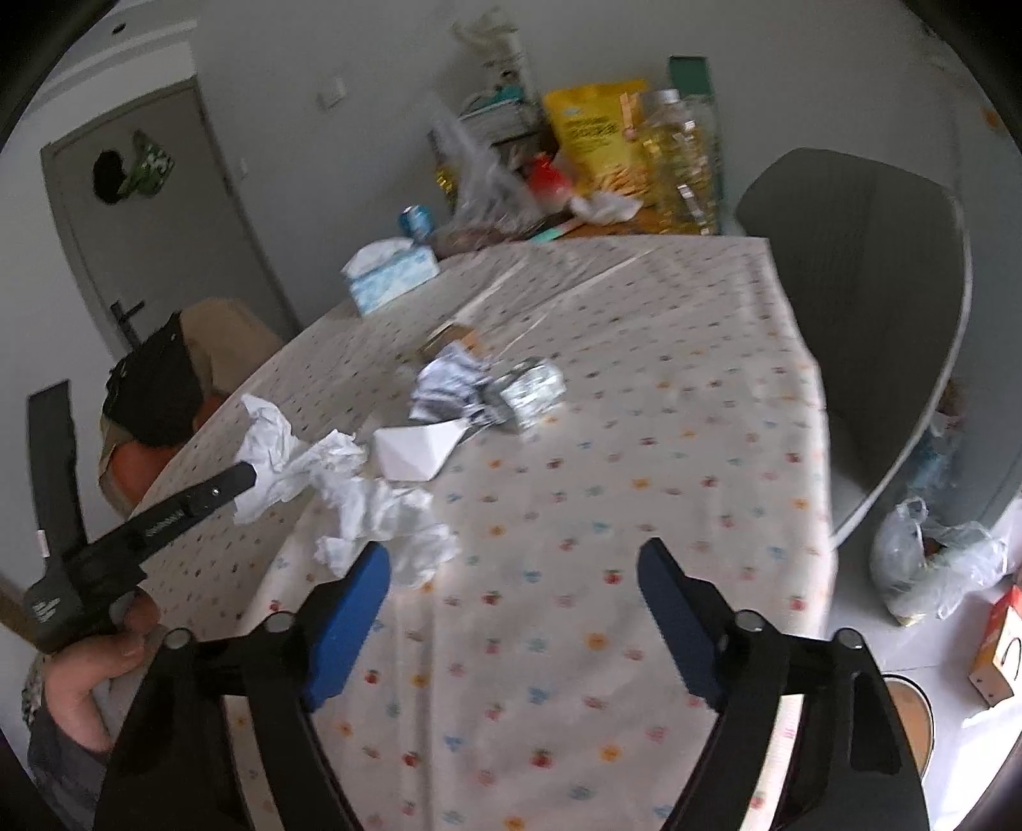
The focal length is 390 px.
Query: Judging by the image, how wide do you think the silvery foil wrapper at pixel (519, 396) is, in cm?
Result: 3.5 cm
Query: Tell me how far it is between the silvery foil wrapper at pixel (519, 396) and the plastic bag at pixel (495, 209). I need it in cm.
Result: 56.1 cm
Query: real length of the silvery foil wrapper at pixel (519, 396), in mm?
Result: 51 mm
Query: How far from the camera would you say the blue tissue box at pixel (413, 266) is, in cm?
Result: 55.3 cm
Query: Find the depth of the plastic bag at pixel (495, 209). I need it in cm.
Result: 63.8 cm
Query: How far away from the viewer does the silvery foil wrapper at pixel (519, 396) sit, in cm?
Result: 24.3 cm
